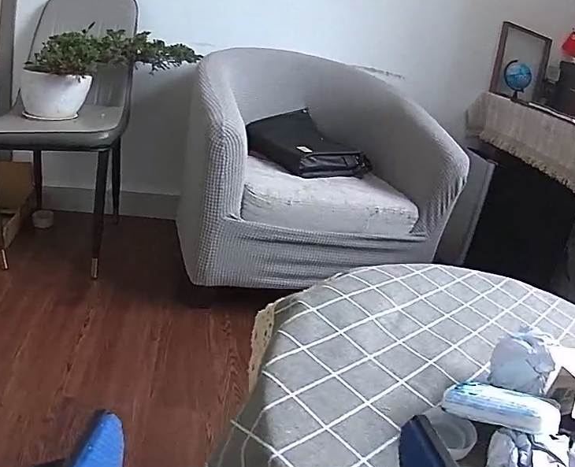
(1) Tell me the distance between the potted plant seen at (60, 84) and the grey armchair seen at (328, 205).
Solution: 0.81 m.
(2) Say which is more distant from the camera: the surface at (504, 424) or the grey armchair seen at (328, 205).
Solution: The grey armchair seen at (328, 205).
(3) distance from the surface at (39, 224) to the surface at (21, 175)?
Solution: 0.21 m.
